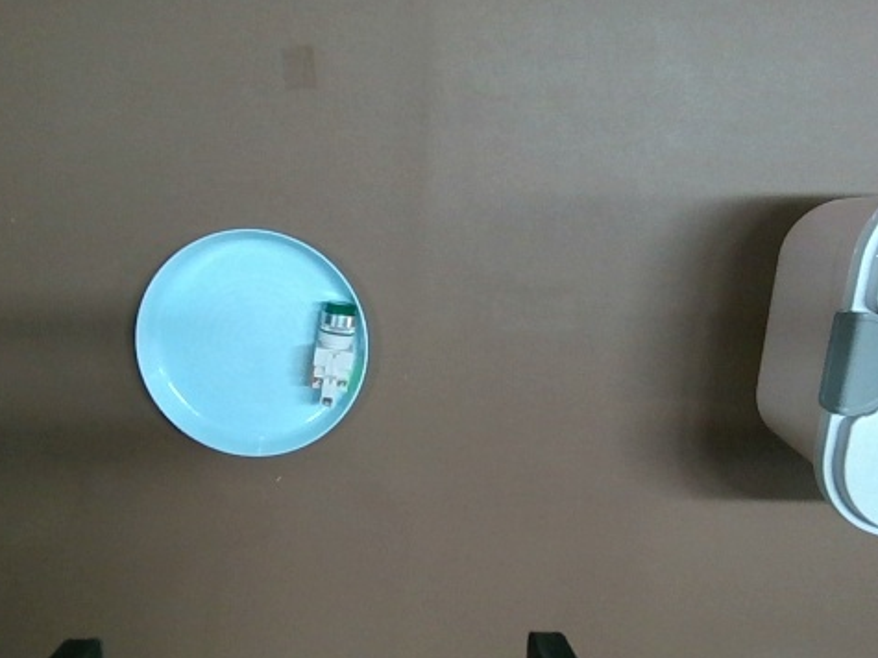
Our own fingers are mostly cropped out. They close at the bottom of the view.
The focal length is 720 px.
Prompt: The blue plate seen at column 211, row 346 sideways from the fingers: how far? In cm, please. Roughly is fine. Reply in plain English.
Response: With respect to the gripper tips, the lateral displacement of the blue plate seen at column 211, row 346 is 12 cm to the left.

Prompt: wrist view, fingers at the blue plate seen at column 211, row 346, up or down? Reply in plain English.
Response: To line up on the blue plate seen at column 211, row 346, the camera view shows the gripper should go up.

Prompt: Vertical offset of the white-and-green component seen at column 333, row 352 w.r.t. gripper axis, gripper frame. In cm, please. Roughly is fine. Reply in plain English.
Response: From the hand camera's perspective, the white-and-green component seen at column 333, row 352 is offset from the gripper centerline by 5 cm up.

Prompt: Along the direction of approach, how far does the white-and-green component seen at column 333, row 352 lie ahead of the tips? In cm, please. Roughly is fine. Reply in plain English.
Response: Along the gripper's pointing direction, the white-and-green component seen at column 333, row 352 lies ahead of the fingertips by 40 cm.

